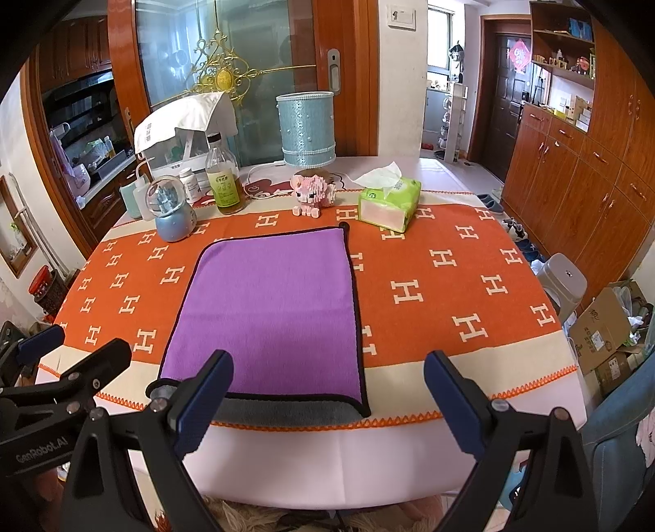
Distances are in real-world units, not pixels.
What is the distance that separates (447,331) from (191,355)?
1.218 ft

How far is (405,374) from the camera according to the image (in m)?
0.291

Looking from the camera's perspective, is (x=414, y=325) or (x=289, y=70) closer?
(x=414, y=325)

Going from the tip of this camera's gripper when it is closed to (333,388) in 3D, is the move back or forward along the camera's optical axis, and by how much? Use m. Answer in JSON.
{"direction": "forward", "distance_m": 0.154}

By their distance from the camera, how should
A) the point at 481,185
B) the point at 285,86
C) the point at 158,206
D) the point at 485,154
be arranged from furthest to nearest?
the point at 485,154 > the point at 481,185 > the point at 285,86 > the point at 158,206

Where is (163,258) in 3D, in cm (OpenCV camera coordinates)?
(-36.8, -5.2, 46.9)

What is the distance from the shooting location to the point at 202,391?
0.264 ft

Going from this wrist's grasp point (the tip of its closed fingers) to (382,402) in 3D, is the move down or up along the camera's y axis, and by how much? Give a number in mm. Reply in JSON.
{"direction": "down", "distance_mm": 109}

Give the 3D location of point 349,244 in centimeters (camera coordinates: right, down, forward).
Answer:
(4.0, -6.8, 46.0)

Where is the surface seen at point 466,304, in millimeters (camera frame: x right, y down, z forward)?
(220, 37, 355)

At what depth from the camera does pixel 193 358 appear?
0.311 meters

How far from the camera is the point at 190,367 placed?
0.985 feet

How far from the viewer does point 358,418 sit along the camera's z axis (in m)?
0.245

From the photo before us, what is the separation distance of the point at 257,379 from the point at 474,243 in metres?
0.469

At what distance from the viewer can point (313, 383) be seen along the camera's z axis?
28.8cm

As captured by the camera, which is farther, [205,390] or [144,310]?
[144,310]

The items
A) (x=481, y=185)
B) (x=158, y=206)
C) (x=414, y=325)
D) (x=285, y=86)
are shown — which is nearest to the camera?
(x=414, y=325)

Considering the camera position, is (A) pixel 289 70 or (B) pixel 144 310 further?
(A) pixel 289 70

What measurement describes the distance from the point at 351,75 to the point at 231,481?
959mm

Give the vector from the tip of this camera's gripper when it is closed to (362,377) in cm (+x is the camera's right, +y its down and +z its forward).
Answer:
(4.1, 8.2, 16.0)

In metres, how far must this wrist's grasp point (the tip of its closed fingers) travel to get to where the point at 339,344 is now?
0.199

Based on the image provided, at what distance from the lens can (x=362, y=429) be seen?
9.83 inches

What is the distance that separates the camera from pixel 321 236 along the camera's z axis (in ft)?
1.527

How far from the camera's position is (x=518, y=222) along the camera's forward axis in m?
1.651

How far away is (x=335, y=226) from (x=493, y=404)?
1.520 feet

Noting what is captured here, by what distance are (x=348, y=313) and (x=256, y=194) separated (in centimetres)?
44.4

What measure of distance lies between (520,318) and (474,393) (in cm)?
36.9
